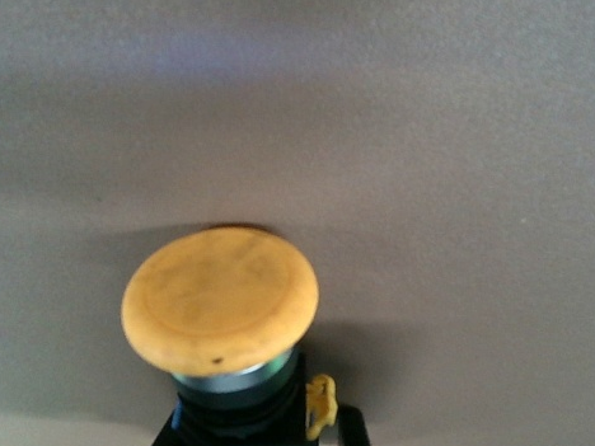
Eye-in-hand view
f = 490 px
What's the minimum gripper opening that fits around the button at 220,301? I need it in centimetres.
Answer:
Around 3.7 cm
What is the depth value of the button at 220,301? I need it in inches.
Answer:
Around 3.6 in
